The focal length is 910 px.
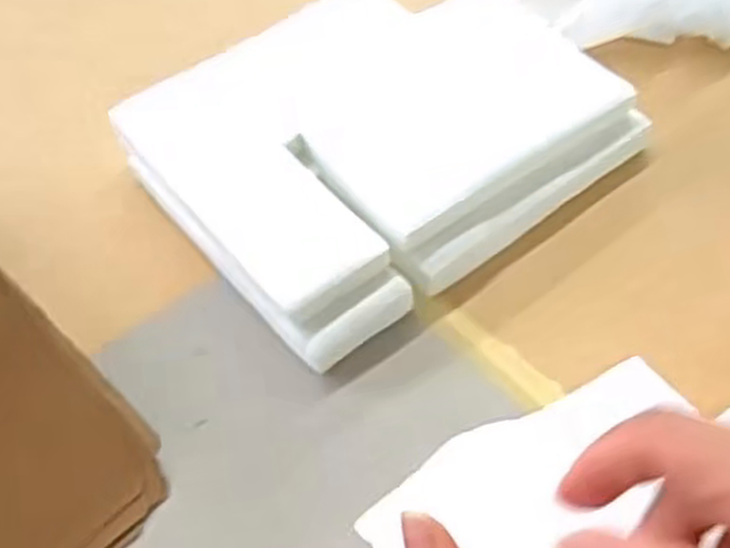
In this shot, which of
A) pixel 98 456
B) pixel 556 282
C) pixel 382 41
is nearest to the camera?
pixel 98 456

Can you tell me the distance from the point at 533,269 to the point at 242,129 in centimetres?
17.4

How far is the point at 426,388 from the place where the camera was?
1.405ft

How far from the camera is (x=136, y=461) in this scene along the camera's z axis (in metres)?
0.411

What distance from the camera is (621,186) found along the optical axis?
1.640 ft

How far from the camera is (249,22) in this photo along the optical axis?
24.71 inches

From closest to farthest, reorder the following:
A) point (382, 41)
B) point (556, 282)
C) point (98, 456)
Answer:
point (98, 456)
point (556, 282)
point (382, 41)

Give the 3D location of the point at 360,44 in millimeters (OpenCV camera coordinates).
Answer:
(-2, -135, 529)

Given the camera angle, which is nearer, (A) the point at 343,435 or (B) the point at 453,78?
(A) the point at 343,435

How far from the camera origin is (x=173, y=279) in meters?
0.481

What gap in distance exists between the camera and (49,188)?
51.4cm

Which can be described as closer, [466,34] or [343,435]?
[343,435]

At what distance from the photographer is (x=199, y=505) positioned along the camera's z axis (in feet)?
1.325

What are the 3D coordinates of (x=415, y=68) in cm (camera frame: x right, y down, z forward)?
(2.9, -11.8, 52.0)

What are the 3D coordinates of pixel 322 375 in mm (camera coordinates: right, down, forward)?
(-20, 49, 435)

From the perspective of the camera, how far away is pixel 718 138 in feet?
1.694

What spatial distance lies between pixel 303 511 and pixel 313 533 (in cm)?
1.1

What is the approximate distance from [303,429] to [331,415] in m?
0.014

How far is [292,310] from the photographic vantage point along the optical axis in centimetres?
42.5

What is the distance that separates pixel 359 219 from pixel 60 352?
153 mm

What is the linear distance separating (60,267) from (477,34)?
270mm

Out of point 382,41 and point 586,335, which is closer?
point 586,335

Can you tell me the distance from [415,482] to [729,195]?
26.1cm
